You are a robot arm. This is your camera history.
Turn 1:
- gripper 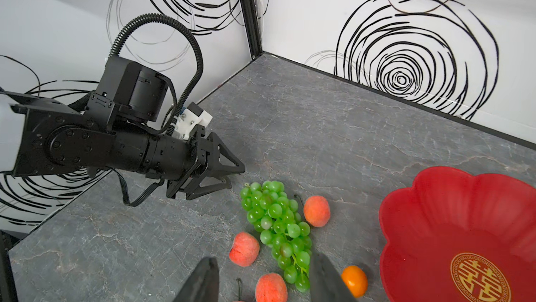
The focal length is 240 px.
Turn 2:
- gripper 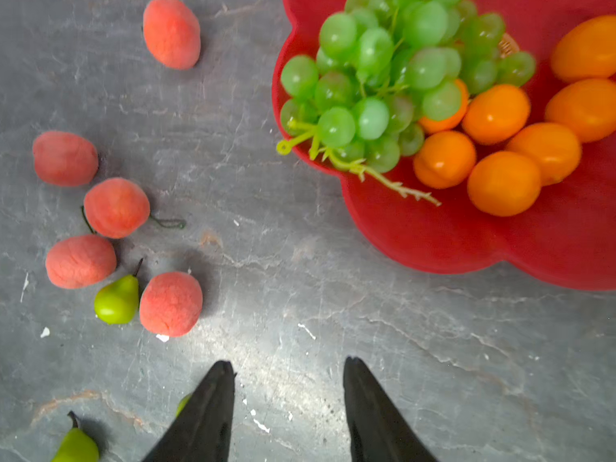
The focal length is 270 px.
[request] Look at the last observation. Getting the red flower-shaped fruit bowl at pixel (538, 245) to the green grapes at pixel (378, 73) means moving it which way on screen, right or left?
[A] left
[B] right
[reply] [A]
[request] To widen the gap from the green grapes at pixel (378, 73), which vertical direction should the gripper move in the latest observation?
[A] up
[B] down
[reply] [B]
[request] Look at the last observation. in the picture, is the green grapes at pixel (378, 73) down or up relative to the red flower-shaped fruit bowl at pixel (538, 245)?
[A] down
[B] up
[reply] [B]
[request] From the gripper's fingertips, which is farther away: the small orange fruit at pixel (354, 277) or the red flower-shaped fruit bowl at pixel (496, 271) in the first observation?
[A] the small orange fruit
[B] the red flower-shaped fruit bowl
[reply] [B]
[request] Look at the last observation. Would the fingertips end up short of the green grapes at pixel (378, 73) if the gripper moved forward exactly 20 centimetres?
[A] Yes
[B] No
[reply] [B]
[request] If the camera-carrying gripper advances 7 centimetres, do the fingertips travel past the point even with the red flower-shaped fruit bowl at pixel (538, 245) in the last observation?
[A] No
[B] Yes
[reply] [B]
